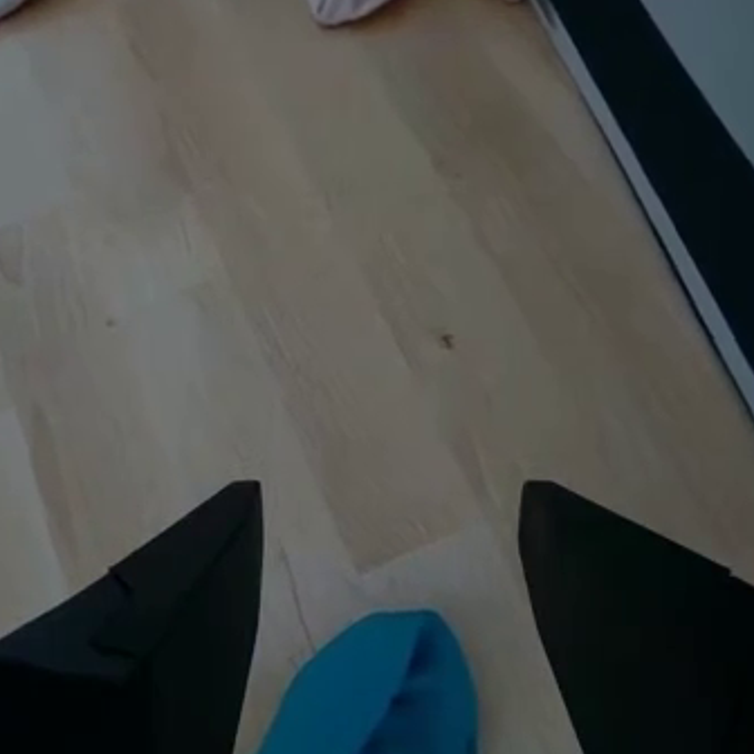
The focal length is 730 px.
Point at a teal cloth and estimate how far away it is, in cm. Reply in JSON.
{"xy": [362, 699], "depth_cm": 19.0}
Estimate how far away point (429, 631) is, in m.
0.198
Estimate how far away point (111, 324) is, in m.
0.263
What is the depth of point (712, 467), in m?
0.226
